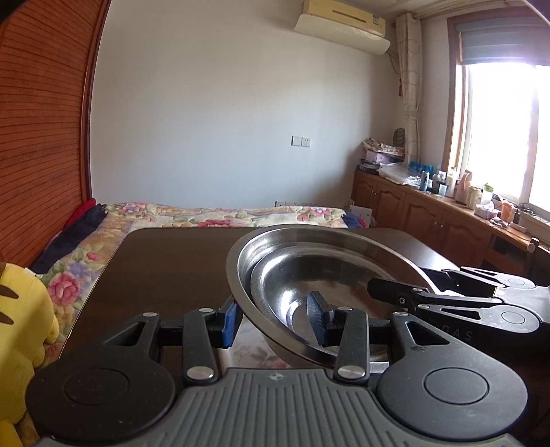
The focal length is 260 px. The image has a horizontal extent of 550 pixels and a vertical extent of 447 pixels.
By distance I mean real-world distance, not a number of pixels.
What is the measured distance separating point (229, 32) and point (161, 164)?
126.9 cm

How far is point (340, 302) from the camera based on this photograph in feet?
0.695

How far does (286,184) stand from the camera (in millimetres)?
2244

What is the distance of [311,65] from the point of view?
185.5cm

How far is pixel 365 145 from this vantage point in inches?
85.95

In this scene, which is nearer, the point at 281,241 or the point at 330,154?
the point at 281,241

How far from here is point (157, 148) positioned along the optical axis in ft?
6.048

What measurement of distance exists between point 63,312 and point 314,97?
2.259 meters

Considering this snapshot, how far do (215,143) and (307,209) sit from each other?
989 mm

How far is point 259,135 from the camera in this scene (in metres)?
2.018

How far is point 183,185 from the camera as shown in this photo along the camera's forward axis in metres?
2.022

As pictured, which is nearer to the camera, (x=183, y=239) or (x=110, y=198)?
(x=183, y=239)

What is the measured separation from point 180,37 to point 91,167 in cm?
133.5

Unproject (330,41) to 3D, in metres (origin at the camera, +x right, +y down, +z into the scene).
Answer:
(0.465, -1.793, 1.775)

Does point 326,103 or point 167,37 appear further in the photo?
point 326,103

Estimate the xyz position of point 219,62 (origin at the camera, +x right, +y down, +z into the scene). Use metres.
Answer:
(-0.476, -1.442, 1.681)

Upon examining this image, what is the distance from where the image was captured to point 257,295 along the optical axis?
0.516 ft

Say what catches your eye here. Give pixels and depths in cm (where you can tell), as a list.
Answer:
- yellow plush toy (21,327)
- floral cover (206,213): 137.5 cm
- dark table (165,268): 36.7 cm
